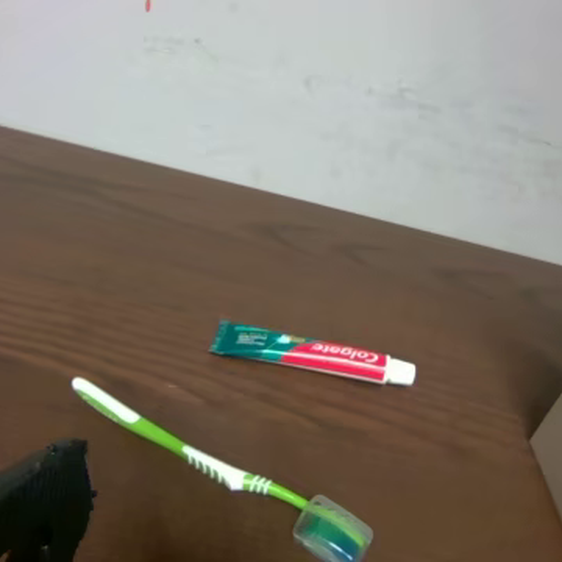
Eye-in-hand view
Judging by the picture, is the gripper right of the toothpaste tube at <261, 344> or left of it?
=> Right
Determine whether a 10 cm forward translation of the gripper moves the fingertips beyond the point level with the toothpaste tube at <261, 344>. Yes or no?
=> No
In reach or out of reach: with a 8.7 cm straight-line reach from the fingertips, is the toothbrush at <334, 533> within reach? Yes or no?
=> No
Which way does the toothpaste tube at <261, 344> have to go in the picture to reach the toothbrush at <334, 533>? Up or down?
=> Down
